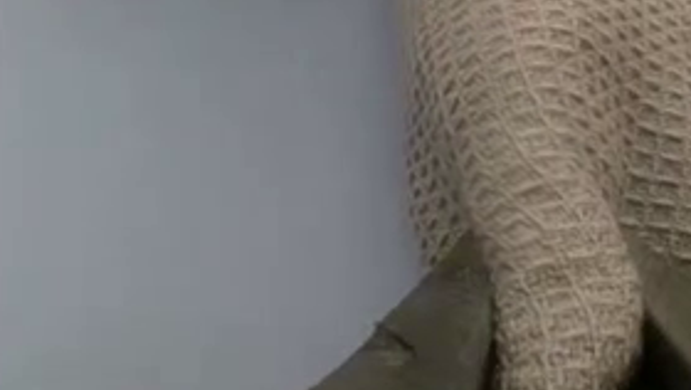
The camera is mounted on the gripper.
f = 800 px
Input: Which is closer: pixel column 677, row 104, pixel column 620, row 336? Reply in plain English.
Output: It looks like pixel column 620, row 336 is nearer.
Input: Which has the larger depth value, pixel column 563, row 299 or pixel column 6, row 122? Reply in plain English.
Output: Pixel column 6, row 122 is the more distant one.
Input: What's the distance between pixel column 423, row 359 and pixel column 620, row 336? Reply in plain English.
Output: approx 2.5 centimetres
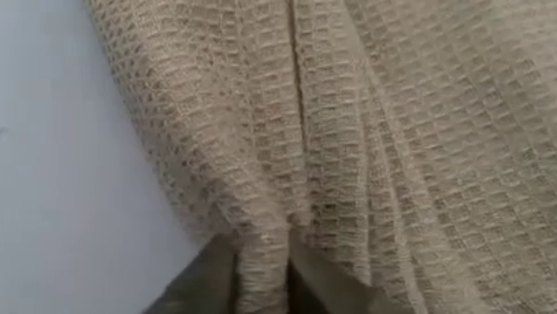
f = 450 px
Input: Which is closer: pixel column 133, row 237, pixel column 553, row 162? Reply in plain English.
Output: It looks like pixel column 133, row 237 is nearer.
Input: What's the distance between pixel column 133, row 237 and pixel column 323, row 177? Reply in plain English.
Output: approx 4.8 centimetres
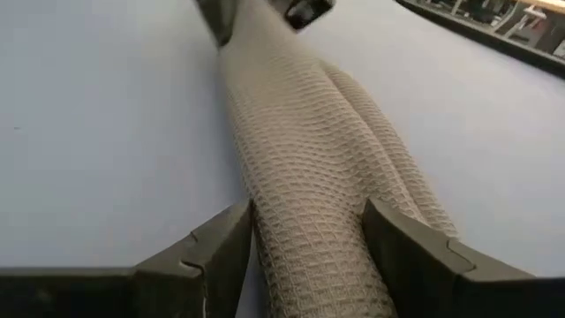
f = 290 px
Input: Which is closer: pixel column 277, row 30, pixel column 488, row 46? Reply in plain English.
Output: It looks like pixel column 277, row 30 is nearer.
Input: What's the distance between pixel column 488, row 46 and pixel column 281, row 288? Reply in plain English.
Output: approx 46.6 centimetres
